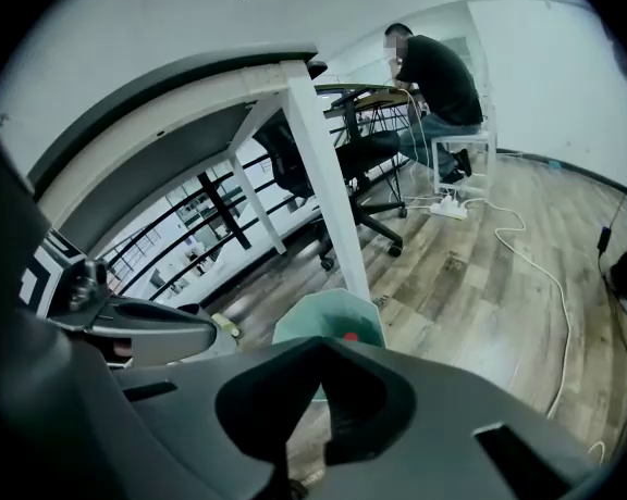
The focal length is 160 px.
Out of the spot at pixel (244, 223) and the spot at pixel (445, 202), closest to the camera is the spot at pixel (445, 202).
In this image, the depth of the spot at pixel (472, 235) is roughly 61 cm.
As the crow flies, the spot at pixel (403, 326) to the bin at (310, 319) is 33 cm.
The bin at (310, 319) appears at a camera distance of 39 cm.
